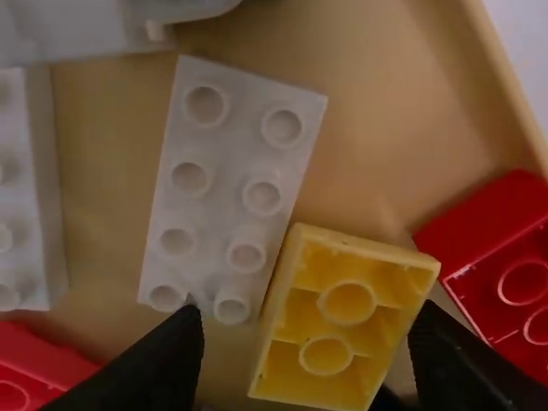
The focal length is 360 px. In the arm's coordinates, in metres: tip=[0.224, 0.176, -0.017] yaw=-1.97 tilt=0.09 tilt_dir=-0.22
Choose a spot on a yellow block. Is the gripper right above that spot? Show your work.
Yellow block: pixel (327, 354)
Going straight down, the gripper lands at: (307, 322)
Offset right in the image ≈ 0.004 m
Offset up in the image ≈ 0.000 m
Image right, in the arm's axes = (cos(yaw), sin(yaw)) = (cos(-1.97), sin(-1.97)) = (-0.389, -0.921)
Image up, in the arm's axes = (-sin(yaw), cos(yaw)) = (0.921, -0.389)
Move = offset right × image right + offset up × image up = 0.004 × (-0.389, -0.921) + 0.000 × (0.921, -0.389) = (-0.002, -0.004) m
Target = tip + move = (0.224, 0.176) + (-0.002, -0.004) = (0.222, 0.172) m
Length of the move = √((-0.002)² + (-0.004)²) = 0.004 m
Lined up (within 0.02 m)? 0.004 < 0.02, so yes
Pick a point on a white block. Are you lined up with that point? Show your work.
White block: pixel (223, 183)
Going straight down, the gripper lands at: (307, 322)
Offset right in the image ≈ -0.019 m
Offset up in the image ≈ 0.039 m
Image right, in the arm's axes = (cos(yaw), sin(yaw)) = (cos(-1.97), sin(-1.97)) = (-0.389, -0.921)
Image up, in the arm's axes = (-sin(yaw), cos(yaw)) = (0.921, -0.389)
Move = offset right × image right + offset up × image up = -0.019 × (-0.389, -0.921) + 0.039 × (0.921, -0.389) = (0.043, 0.002) m
Target = tip + move = (0.224, 0.176) + (0.043, 0.002) = (0.267, 0.178) m
Length of the move = √(0.043² + 0.002²) = 0.043 m
Lined up (within 0.02 m)? 0.043 ≥ 0.02, so no
